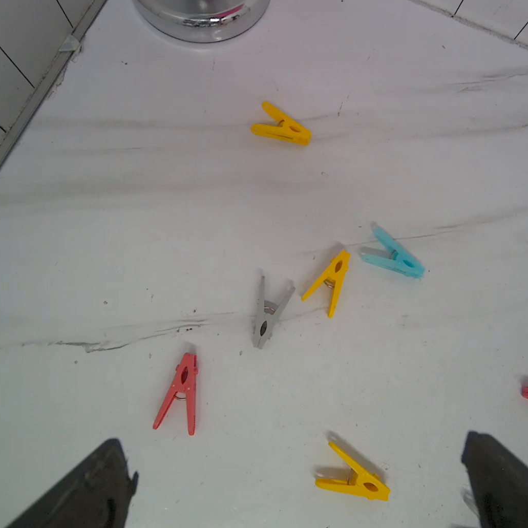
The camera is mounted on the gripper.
Input: Give the two-axis move, ignoring depth, that centers the gripper on the yellow clothespin at (365, 485).
A: left: 6.2 centimeters, then up: 18.3 centimeters
B: right: 6.2 centimeters, then down: 18.3 centimeters
C: right: 6.2 centimeters, then up: 18.3 centimeters
D: left: 6.2 centimeters, then down: 18.3 centimeters
Output: B
Input: Give the along-axis distance from the fingertip plane to the yellow clip at (290, 132).
A: 49.0 centimeters
B: 27.6 centimeters
Output: B
Input: gripper cam: up or down to line up with the yellow clip at (290, 132)?
A: down
B: up
Output: B
Input: Would a 8 centimeters advance of the TCP along its approach vector fall short of the red clothespin at (184, 382)?
A: No
B: Yes
Output: B
